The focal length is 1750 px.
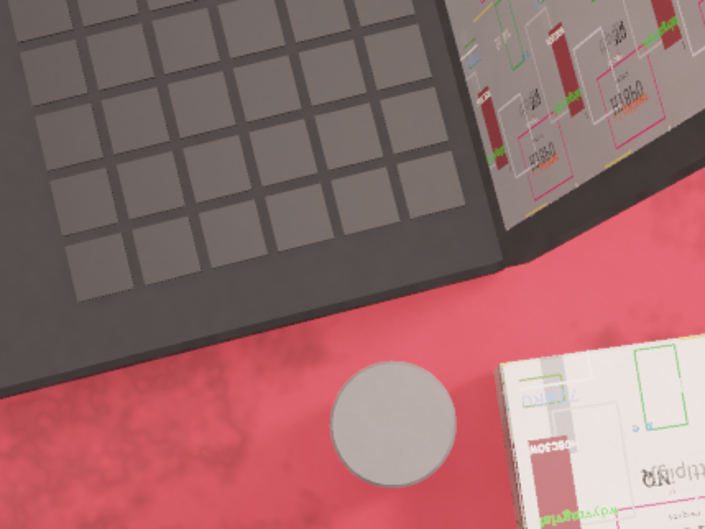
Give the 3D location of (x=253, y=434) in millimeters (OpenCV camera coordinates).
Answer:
(-28, 48, 499)

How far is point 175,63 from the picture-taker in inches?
19.65

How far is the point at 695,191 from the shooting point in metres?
0.51

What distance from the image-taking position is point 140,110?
498 millimetres

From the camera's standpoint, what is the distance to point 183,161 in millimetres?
497

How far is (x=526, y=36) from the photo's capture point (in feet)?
1.45

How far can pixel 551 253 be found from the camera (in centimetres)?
50.3

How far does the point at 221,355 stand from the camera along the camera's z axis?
50.2 cm

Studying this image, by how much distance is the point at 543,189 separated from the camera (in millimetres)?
453

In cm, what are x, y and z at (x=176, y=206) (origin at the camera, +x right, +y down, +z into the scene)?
(-4.9, -1.6, 49.4)

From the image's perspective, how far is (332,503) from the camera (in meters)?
0.50

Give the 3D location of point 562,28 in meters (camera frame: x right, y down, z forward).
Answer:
(0.051, -0.057, 0.422)
